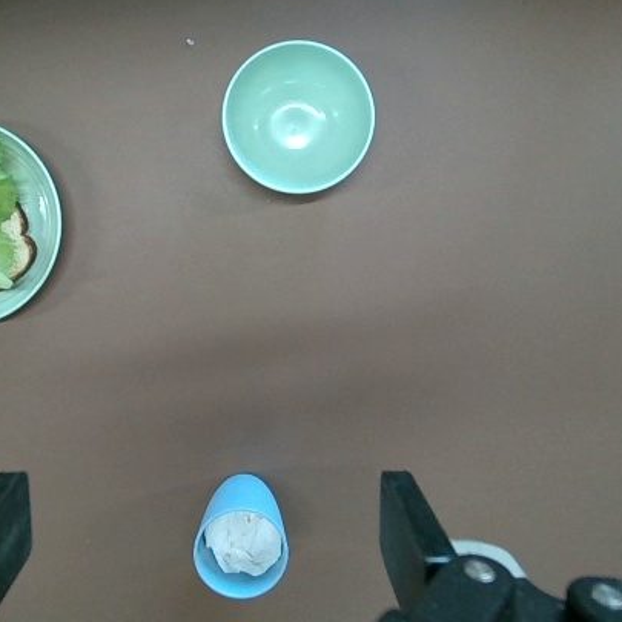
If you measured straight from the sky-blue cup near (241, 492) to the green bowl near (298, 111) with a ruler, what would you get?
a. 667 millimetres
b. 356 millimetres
b
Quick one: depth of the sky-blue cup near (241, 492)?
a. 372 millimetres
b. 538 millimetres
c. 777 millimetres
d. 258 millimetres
b
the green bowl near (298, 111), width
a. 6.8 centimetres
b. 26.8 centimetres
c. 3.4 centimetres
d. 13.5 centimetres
d
